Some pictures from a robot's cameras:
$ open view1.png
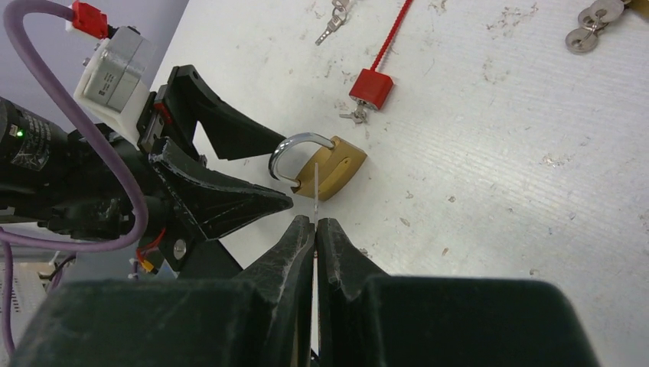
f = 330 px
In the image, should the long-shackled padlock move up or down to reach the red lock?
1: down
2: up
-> 2
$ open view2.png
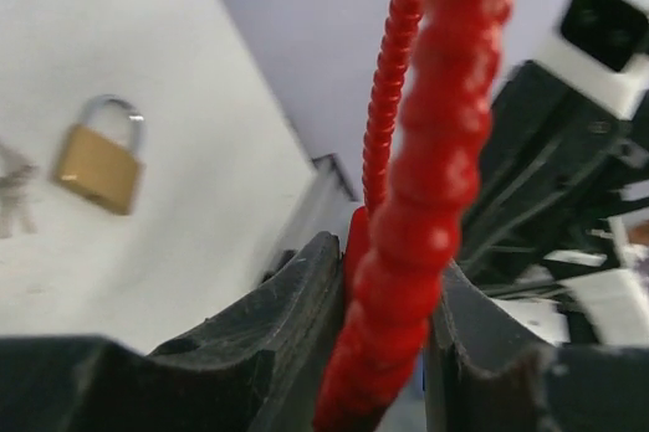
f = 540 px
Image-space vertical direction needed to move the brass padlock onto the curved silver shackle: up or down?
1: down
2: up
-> 2
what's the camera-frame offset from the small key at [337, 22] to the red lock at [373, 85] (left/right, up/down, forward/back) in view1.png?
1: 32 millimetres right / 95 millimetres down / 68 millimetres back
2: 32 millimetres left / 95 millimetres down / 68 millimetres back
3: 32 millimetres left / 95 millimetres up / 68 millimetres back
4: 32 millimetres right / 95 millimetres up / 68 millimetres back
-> 1
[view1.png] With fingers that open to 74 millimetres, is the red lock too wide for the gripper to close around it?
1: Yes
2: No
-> 2
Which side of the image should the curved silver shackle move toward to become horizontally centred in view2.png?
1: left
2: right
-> 2
